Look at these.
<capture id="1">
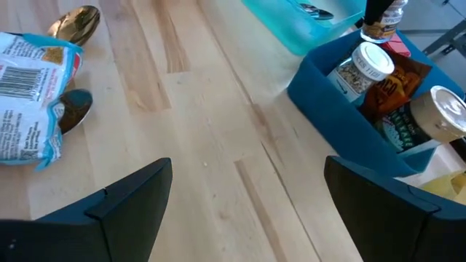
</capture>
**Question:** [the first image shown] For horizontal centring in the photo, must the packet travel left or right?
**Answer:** right

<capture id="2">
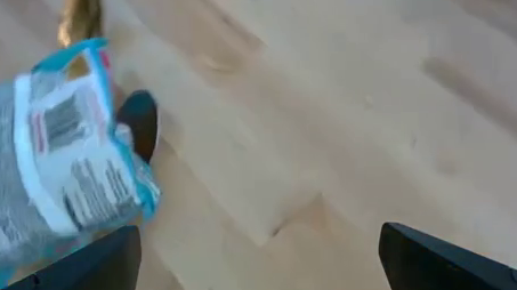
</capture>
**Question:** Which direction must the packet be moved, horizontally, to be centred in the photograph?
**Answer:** right

